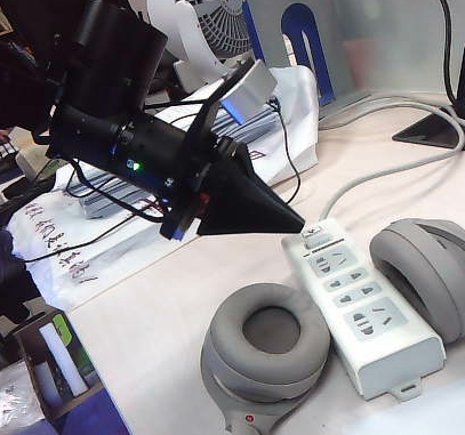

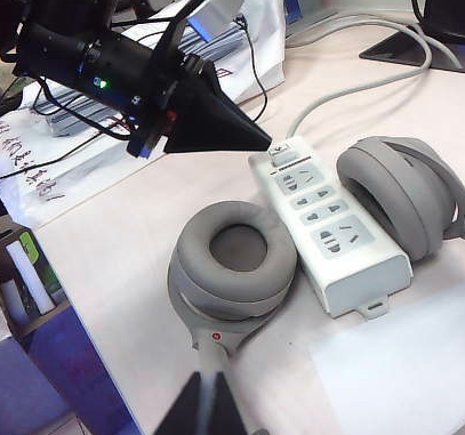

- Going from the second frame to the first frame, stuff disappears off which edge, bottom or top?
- Bottom
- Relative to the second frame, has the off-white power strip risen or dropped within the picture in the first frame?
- Dropped
